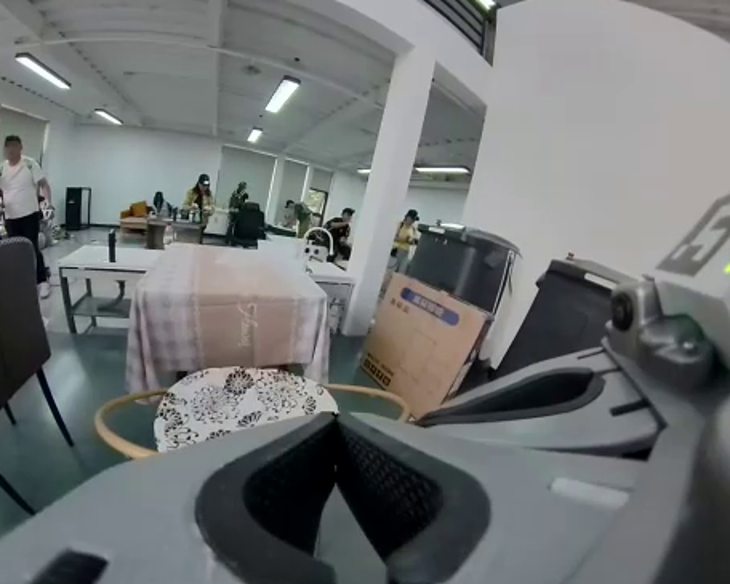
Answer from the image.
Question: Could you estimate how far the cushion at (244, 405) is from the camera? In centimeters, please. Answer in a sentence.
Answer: The cushion at (244, 405) has a depth from the camera of 51.4 cm.

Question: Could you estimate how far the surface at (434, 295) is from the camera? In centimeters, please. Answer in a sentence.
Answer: The surface at (434, 295) has a depth from the camera of 127.9 cm.

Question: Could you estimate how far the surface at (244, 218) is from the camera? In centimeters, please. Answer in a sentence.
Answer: The surface at (244, 218) has a depth from the camera of 394.4 cm.

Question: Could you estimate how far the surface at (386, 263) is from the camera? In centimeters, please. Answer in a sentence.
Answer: The surface at (386, 263) has a depth from the camera of 191.2 cm.

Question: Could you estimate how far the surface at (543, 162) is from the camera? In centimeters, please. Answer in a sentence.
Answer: The surface at (543, 162) has a depth from the camera of 149.9 cm.

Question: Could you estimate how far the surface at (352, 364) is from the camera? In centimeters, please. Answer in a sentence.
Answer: The surface at (352, 364) has a depth from the camera of 166.8 cm.

